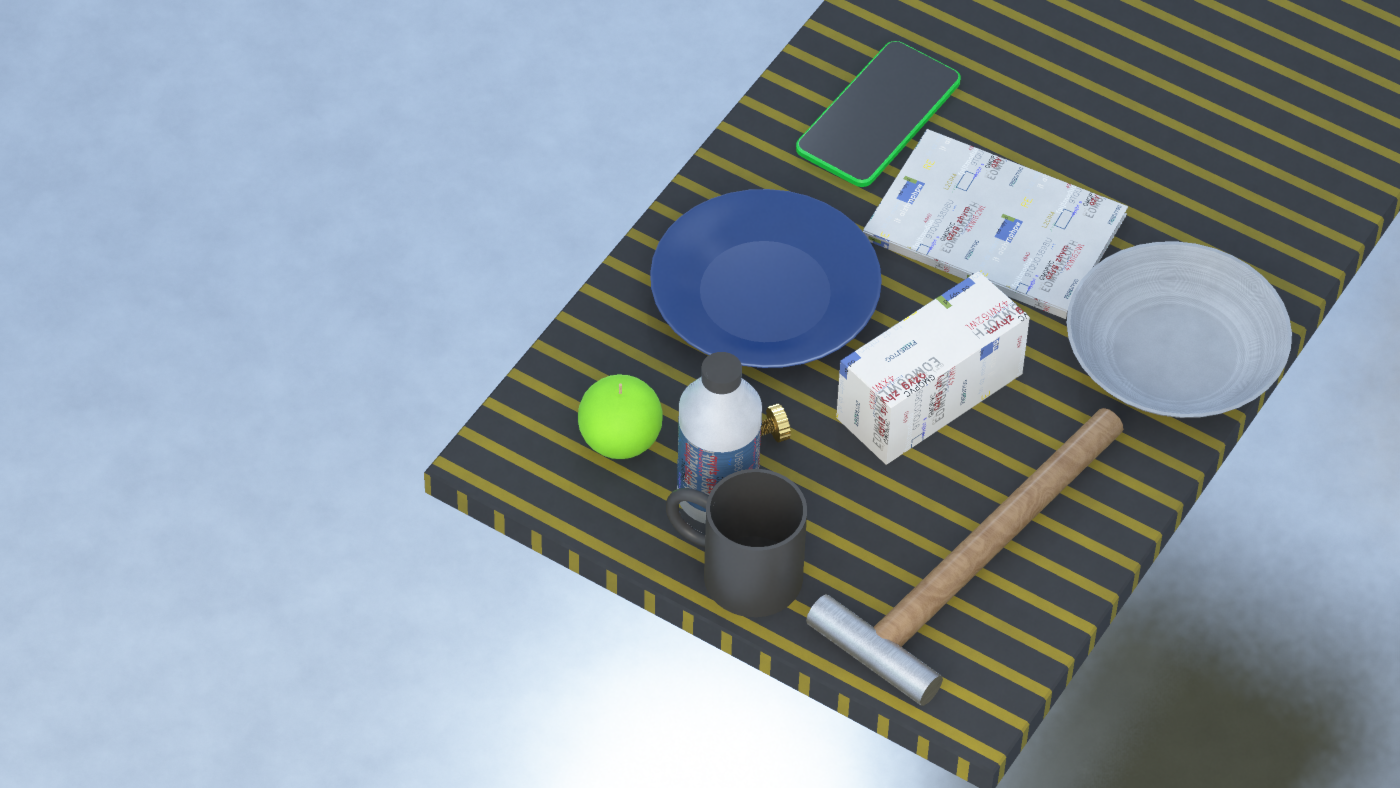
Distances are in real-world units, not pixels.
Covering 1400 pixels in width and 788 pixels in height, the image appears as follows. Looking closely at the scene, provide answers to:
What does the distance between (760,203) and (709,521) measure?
0.38 metres

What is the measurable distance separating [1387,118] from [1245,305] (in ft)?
0.84

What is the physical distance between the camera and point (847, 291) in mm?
3360

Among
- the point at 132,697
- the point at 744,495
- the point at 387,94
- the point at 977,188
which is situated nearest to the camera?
the point at 744,495

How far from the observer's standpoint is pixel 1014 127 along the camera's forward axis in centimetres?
348.3

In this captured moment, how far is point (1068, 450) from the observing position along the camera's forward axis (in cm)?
324.7

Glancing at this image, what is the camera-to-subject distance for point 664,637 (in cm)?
416.0

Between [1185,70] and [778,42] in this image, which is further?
[778,42]

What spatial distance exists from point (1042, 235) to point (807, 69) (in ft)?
0.86

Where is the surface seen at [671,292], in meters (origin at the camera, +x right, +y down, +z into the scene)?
(-0.023, -0.081, 3.349)

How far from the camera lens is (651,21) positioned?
466.6 centimetres

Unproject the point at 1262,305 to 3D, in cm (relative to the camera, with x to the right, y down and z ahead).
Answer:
(44.5, -7.0, 334.1)

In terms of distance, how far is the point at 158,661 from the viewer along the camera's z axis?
4132 mm

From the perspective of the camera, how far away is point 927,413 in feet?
10.68

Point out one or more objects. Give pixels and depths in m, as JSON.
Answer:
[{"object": "box", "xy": [932, 367], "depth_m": 3.233}, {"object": "book", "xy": [995, 222], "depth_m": 3.406}]

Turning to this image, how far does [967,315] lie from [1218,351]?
217 millimetres

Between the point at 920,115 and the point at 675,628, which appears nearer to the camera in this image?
the point at 920,115

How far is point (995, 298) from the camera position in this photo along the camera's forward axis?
327.6 centimetres
